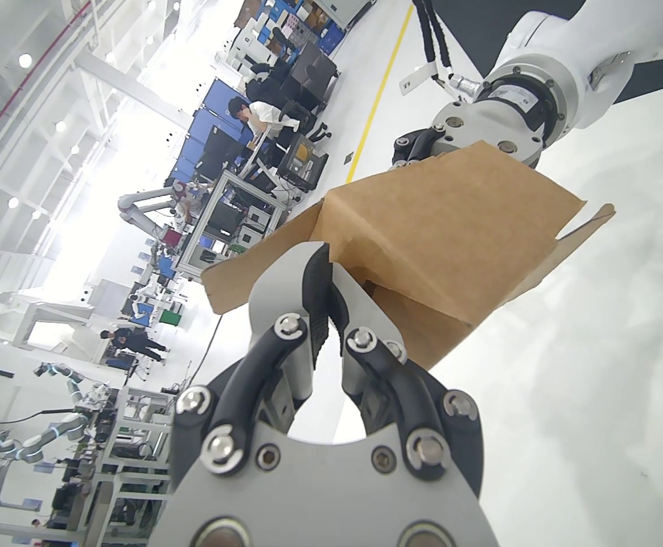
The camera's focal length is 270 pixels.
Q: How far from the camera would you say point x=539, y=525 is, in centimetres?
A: approx. 29.0 centimetres
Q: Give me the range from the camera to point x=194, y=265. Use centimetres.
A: approx. 284.7 centimetres
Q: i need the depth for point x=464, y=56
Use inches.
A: approx. 73.9 inches
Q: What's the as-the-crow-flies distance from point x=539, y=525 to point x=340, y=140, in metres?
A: approx. 3.290 metres
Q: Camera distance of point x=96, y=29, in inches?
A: approx. 194.6 inches
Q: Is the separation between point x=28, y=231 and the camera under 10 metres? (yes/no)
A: yes
